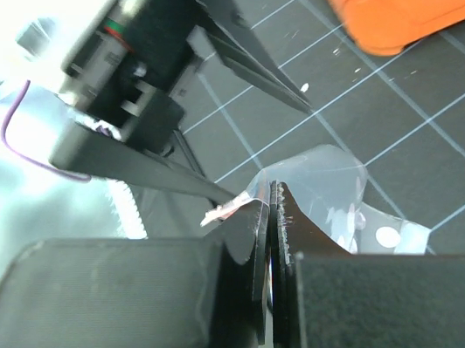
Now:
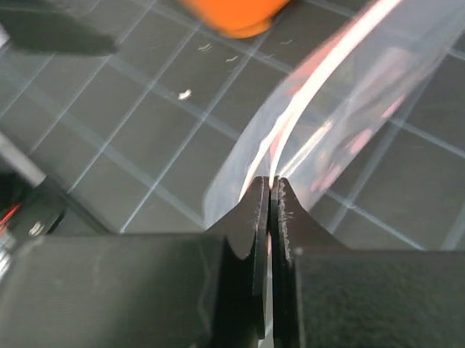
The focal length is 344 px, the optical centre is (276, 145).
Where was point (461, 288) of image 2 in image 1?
on the gripper
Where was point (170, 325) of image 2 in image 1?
on the gripper
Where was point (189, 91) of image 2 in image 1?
[307, 85]
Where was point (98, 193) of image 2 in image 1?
[205, 143]
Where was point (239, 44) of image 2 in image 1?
[366, 58]
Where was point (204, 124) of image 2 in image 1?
[314, 118]
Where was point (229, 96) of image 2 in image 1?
[343, 102]
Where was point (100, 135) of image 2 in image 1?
[220, 95]
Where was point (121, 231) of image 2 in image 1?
[214, 182]
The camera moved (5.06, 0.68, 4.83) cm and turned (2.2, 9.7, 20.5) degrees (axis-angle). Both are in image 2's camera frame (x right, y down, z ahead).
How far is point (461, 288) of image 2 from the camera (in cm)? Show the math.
Same point in image 1: it moves with the camera, so can't triangulate
Depth by eye ≈ 3.1 cm
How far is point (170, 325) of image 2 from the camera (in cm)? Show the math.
Same point in image 1: it moves with the camera, so can't triangulate
Depth by eye ≈ 2.9 cm
